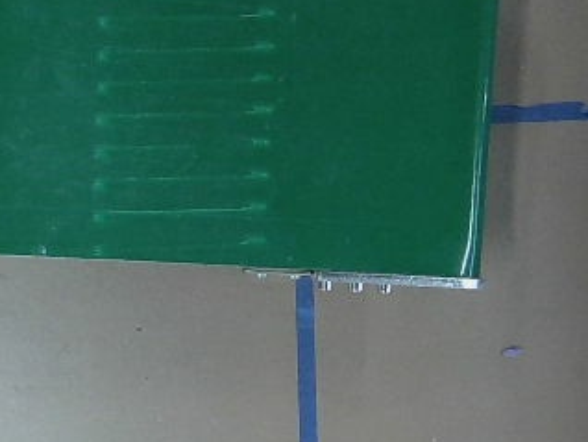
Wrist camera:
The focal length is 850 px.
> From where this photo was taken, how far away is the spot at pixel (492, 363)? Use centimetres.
49.9 centimetres
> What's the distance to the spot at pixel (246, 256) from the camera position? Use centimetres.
40.5 centimetres
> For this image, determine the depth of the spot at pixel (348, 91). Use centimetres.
41.2 centimetres
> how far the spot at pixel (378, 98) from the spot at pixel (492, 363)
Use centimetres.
18.0 centimetres
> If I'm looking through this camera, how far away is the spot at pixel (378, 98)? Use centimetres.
41.3 centimetres
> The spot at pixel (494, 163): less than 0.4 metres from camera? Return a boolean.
false
